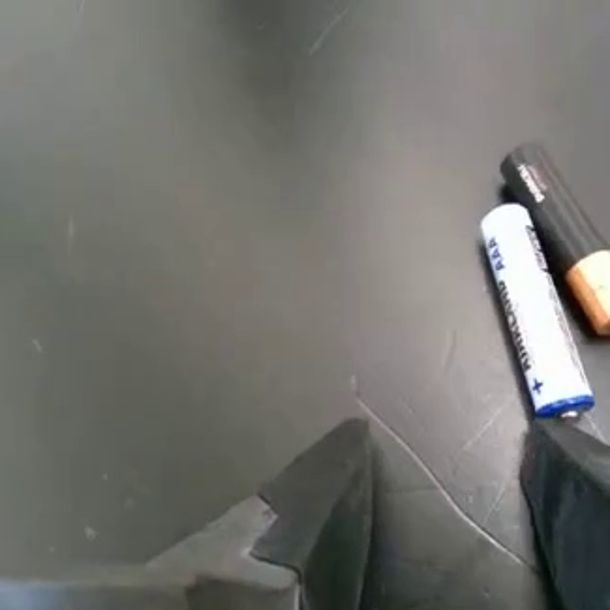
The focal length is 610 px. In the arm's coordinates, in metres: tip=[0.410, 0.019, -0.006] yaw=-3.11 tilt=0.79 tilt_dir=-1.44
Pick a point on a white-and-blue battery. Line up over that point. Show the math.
White-and-blue battery: pixel (545, 348)
Where the gripper would land: (448, 446)
Error right in the image: about 0.016 m
Error up in the image: about 0.012 m
Image right, in the arm's axes = (cos(yaw), sin(yaw)) = (cos(-3.11), sin(-3.11)) = (-1.000, -0.032)
Image up, in the arm's axes = (-sin(yaw), cos(yaw)) = (0.032, -1.000)
Move = error right * image right + error up * image up = 0.016 * (-1.000, -0.032) + 0.012 * (0.032, -1.000) = (-0.016, -0.013) m
Goal = tip + move = (0.410, 0.019) + (-0.016, -0.013) = (0.394, 0.006) m
Length of the move = sqrt((-0.016)^2 + (-0.013)^2) = 0.021 m
Lined up before moving (within 0.02 m)? 0.021 >= 0.02, so no
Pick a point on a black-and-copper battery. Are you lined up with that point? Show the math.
Black-and-copper battery: pixel (582, 259)
Where the gripper would land: (448, 446)
Error right in the image: about 0.025 m
Error up in the image: about 0.030 m
Image right, in the arm's axes = (cos(yaw), sin(yaw)) = (cos(-3.11), sin(-3.11)) = (-1.000, -0.032)
Image up, in the arm's axes = (-sin(yaw), cos(yaw)) = (0.032, -1.000)
Move = error right * image right + error up * image up = 0.025 * (-1.000, -0.032) + 0.030 * (0.032, -1.000) = (-0.024, -0.031) m
Goal = tip + move = (0.410, 0.019) + (-0.024, -0.031) = (0.386, -0.012) m
Length of the move = sqrt((-0.024)^2 + (-0.031)^2) = 0.039 m
Lined up (within 0.02 m)? 0.039 >= 0.02, so no
